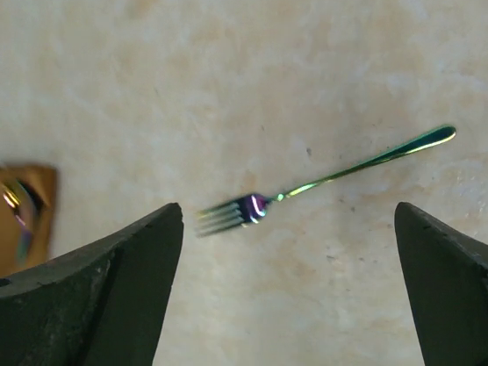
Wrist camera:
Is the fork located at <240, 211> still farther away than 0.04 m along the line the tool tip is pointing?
Yep

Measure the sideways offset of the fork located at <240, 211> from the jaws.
1.7 in left

